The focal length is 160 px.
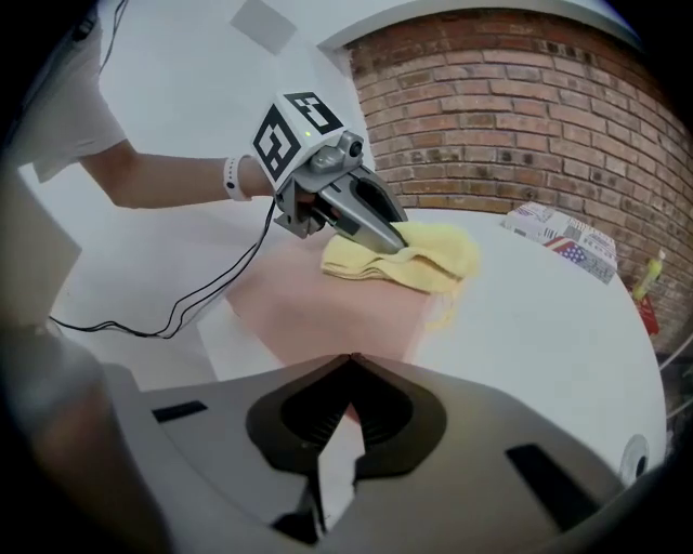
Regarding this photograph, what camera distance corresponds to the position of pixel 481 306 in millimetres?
173

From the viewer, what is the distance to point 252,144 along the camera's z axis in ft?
0.40

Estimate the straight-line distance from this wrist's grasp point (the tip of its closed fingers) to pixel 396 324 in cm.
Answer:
5.4

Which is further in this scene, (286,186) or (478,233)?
(478,233)

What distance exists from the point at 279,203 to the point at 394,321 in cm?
16.4

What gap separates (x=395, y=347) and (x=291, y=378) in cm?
8.2

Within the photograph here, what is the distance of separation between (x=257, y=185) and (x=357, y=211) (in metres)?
0.14

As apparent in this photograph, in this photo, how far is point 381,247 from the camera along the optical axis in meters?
0.16

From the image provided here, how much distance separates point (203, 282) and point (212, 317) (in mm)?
117

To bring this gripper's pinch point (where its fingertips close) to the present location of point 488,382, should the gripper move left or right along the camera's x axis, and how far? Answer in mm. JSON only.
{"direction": "right", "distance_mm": 135}

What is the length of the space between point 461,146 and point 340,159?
22.61 inches

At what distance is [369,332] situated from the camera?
0.13 metres

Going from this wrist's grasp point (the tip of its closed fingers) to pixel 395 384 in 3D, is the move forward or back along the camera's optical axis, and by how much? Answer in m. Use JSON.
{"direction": "back", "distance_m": 0.040}

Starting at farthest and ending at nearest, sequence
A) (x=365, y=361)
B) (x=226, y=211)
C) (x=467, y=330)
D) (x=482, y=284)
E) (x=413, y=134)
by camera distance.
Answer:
(x=413, y=134)
(x=226, y=211)
(x=482, y=284)
(x=467, y=330)
(x=365, y=361)

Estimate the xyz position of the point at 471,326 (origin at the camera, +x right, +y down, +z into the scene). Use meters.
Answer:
(0.138, 0.058, 0.159)

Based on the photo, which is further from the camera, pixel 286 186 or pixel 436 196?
pixel 436 196

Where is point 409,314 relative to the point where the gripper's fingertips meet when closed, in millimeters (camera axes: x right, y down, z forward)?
(58, -20, 29)

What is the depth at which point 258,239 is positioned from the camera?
1.519 ft

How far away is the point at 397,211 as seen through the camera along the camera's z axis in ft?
0.58

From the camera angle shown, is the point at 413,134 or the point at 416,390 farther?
the point at 413,134

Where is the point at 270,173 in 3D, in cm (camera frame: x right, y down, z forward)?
(-7.8, -9.9, 13.5)

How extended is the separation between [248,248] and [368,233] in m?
0.44

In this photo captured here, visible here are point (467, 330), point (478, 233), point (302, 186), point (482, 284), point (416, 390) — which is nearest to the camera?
point (416, 390)

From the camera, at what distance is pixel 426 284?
0.15m

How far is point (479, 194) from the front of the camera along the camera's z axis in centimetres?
47.6

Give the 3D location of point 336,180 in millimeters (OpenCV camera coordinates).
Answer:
(-15, -95, 150)

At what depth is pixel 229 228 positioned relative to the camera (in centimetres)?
39.2
